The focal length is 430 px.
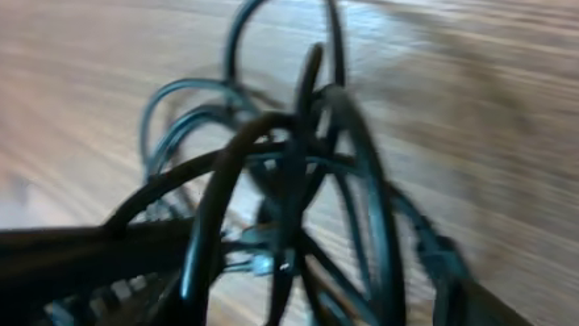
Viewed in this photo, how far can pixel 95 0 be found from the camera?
32.7cm

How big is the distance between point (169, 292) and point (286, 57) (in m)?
0.173

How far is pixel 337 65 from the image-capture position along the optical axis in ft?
0.690

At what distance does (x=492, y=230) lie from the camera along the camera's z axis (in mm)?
190

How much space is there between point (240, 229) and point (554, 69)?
0.692 feet

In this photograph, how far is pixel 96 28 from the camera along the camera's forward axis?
336 mm

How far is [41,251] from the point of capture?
0.400 feet

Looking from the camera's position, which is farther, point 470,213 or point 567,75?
point 470,213

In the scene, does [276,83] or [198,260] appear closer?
[198,260]

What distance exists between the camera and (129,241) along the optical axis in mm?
129

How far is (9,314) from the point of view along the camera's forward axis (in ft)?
0.353

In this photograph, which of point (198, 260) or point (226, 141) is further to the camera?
point (226, 141)

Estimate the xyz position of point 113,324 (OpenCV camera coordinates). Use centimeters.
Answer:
(-2.7, 2.5, 7.0)

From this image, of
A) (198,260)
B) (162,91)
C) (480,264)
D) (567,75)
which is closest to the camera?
(198,260)

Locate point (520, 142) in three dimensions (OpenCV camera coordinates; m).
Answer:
(0.097, -0.008, 0.172)

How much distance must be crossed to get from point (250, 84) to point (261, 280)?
0.439 ft

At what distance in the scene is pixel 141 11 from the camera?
0.297 m

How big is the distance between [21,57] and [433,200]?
0.414m

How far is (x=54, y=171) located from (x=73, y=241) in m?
0.365

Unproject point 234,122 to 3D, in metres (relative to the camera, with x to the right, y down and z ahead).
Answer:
(-0.033, -0.025, 0.266)

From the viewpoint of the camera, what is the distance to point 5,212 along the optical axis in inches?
22.25

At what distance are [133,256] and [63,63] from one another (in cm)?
31.8

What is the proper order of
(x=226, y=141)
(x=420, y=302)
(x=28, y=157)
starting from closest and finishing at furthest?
(x=420, y=302) → (x=226, y=141) → (x=28, y=157)
